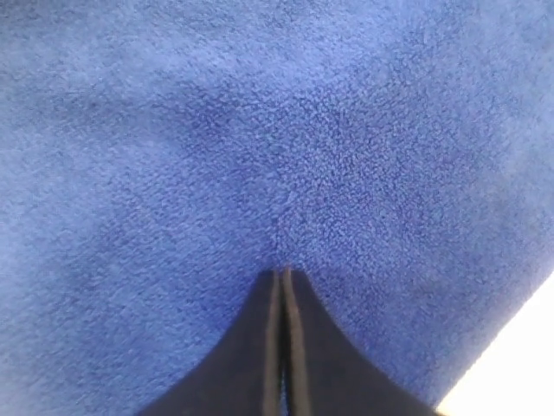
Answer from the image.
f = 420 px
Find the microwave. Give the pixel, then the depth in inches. This photo doesn't show any microwave.
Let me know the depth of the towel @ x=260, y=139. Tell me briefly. The camera is separated from the towel @ x=260, y=139 by 4.7 in.
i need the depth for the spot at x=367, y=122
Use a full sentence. The distance between the camera and the spot at x=367, y=122 comes out to 5.0 in.
